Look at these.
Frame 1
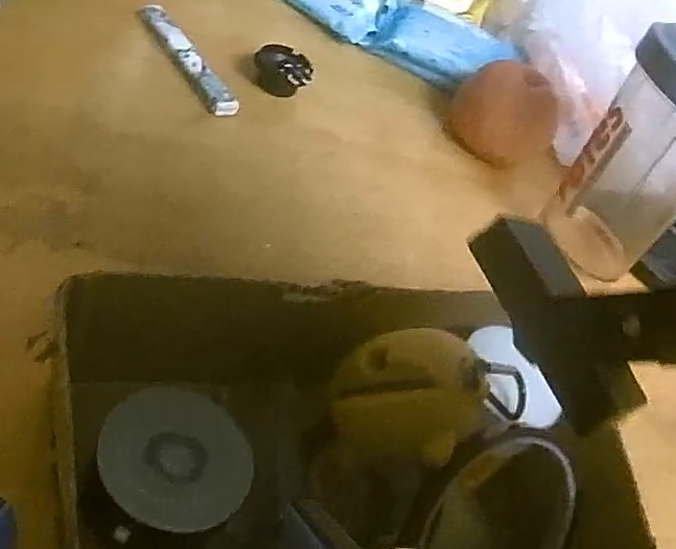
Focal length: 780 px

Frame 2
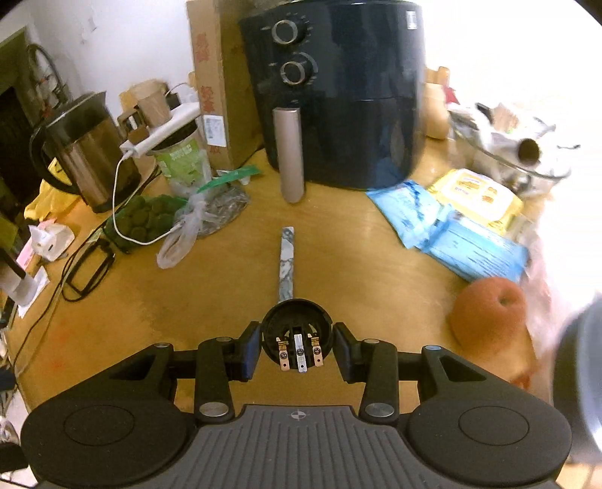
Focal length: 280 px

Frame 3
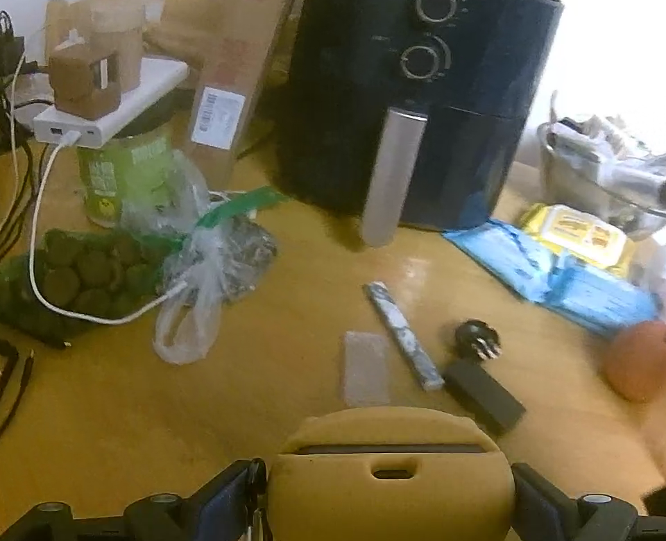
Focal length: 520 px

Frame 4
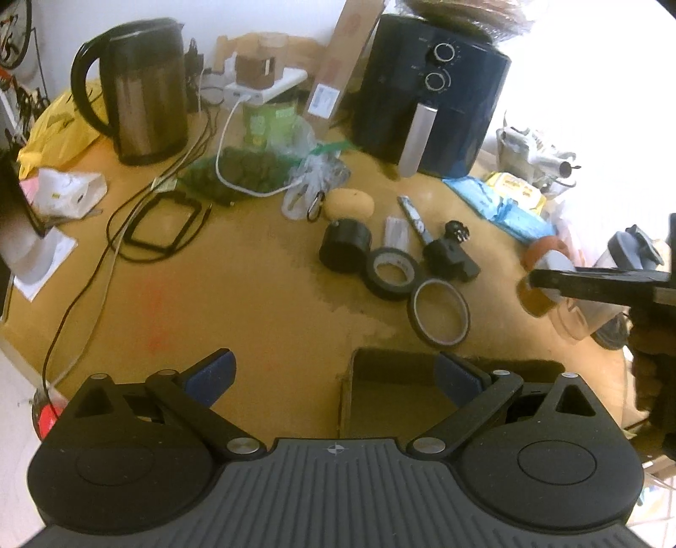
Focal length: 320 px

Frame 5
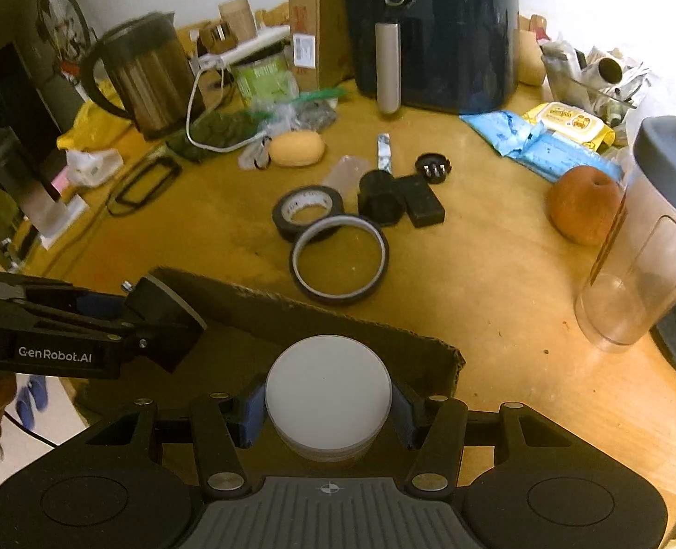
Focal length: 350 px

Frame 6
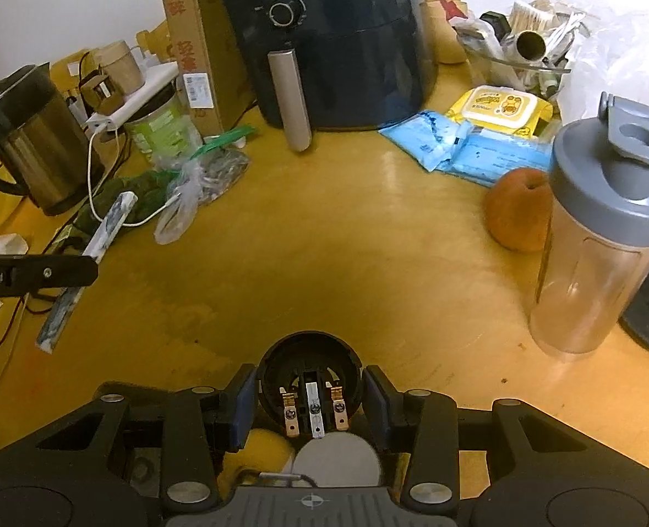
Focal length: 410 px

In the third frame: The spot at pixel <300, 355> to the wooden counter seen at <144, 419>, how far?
129 mm.
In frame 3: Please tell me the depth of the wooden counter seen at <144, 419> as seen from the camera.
331 mm.
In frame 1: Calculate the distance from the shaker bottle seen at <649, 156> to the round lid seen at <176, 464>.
328 mm.
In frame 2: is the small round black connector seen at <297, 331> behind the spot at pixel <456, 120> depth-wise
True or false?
False.
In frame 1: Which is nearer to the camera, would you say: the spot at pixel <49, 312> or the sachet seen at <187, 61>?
The spot at pixel <49, 312>.
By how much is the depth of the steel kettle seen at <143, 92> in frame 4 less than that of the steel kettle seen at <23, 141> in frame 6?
156 mm.
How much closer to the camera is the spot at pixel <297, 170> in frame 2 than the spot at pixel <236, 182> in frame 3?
227 mm.
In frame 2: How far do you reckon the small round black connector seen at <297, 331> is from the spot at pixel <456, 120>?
365 mm.
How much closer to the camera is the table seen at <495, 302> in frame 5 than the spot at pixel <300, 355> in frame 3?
129 mm.
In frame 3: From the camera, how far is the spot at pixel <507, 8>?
387 mm.
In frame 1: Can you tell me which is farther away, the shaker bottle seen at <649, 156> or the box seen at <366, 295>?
The shaker bottle.
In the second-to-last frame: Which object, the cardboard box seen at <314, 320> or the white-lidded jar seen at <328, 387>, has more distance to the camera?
The cardboard box.
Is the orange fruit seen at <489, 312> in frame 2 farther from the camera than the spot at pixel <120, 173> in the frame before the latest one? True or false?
False.
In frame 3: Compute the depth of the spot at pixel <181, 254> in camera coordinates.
426 mm.
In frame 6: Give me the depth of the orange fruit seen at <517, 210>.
326 mm.
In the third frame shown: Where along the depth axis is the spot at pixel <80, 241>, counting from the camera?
390 mm.
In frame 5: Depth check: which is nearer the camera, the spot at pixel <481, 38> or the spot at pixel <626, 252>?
The spot at pixel <626, 252>.
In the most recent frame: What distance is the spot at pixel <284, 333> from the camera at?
364 mm.
